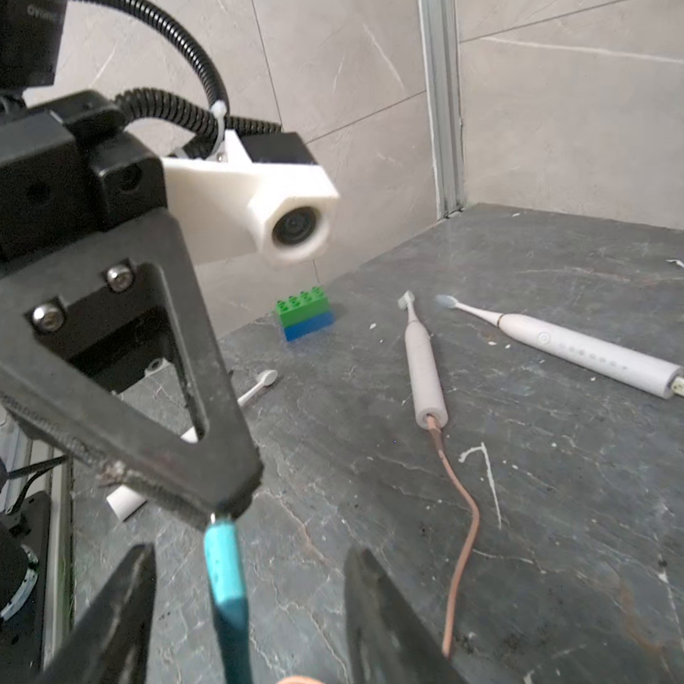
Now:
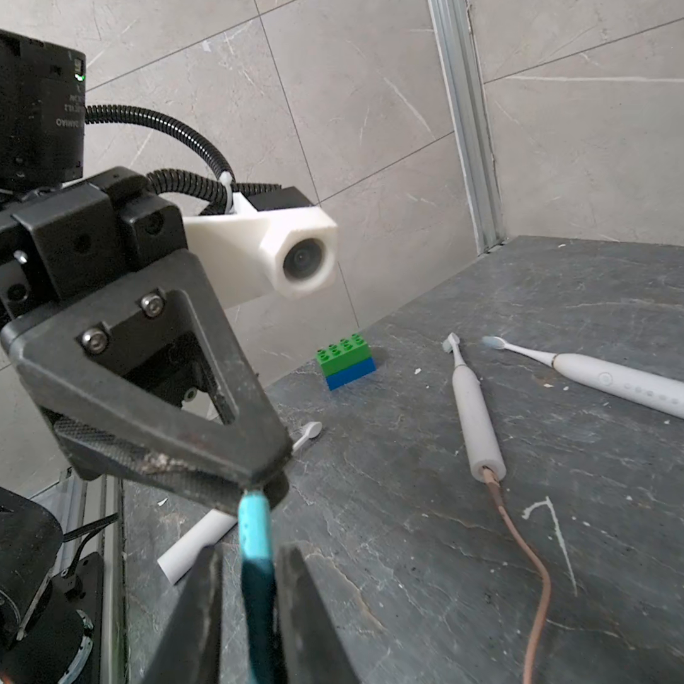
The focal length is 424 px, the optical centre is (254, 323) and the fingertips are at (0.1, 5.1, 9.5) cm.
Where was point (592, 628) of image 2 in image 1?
[511, 556]
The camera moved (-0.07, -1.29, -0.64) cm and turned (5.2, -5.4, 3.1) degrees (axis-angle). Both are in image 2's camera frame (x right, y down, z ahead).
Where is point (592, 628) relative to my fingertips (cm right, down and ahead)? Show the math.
Same point in image 1: (511, 556)
Lens distortion: small, but non-square pixels can throw off triangulation
Estimated depth ≈ 23.6 cm
Right of the camera ≈ 19.0 cm
Down from the camera ≈ 15.9 cm
Offset = (right, down, depth) − fingertips = (19.0, 15.9, 23.6) − (0.1, 5.1, 9.5) = (18.9, 10.8, 14.1) cm
Is that point where the fingertips would close? no
